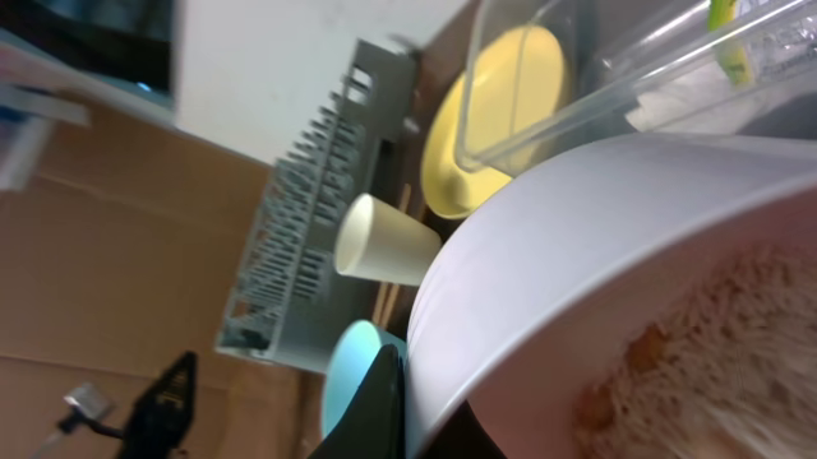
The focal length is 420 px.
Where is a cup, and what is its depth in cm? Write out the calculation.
Pixel: (387, 246)
Endpoints: (368, 278), (402, 213)
Span in the image = sqrt((402 - 368)^2 + (278 - 213)^2) = 73 px
True span: about 6.8 cm
Depth = focal length * true span / span in the image = 420 * 6.8 / 73 = 39.1 cm
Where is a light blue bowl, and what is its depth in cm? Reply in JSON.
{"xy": [361, 342], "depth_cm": 42.0}
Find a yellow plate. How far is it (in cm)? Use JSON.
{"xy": [503, 112], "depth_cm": 24.2}
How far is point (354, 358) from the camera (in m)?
0.426
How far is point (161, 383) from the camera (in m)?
0.476
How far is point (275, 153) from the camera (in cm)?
110.0
